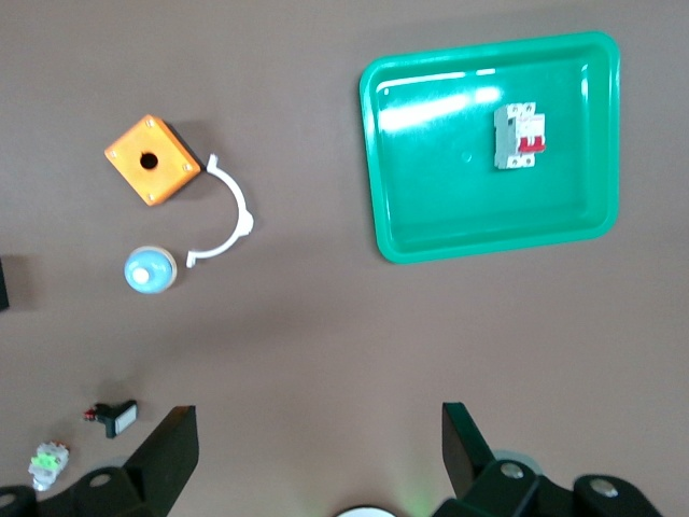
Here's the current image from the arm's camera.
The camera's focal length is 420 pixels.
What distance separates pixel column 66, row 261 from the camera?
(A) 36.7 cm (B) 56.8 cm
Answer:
(B)
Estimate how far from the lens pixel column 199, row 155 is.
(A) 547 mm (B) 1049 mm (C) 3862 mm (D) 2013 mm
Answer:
(A)
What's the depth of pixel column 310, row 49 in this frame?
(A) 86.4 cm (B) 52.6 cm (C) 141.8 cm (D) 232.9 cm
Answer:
(B)
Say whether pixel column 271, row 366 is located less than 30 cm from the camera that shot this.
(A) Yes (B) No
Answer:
(B)
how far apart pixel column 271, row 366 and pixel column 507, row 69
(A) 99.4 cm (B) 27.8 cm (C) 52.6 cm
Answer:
(C)
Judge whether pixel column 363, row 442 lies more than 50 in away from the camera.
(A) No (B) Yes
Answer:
(A)
